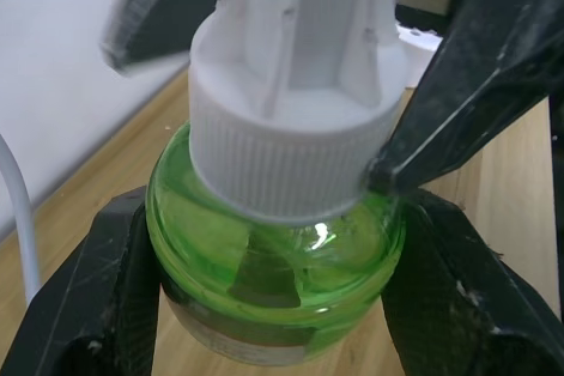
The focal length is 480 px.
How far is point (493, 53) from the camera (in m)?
0.060
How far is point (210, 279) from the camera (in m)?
0.066
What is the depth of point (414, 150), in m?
0.063
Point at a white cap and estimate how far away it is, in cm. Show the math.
Pixel: (299, 71)
Edges: (192, 47), (401, 47)
Size in pixels = 401 - 192 = 209 px
Real size ≈ 2.5 cm
Distance = focal length · real size / size in pixels = 480 · 2.5 / 209 = 5.7 cm
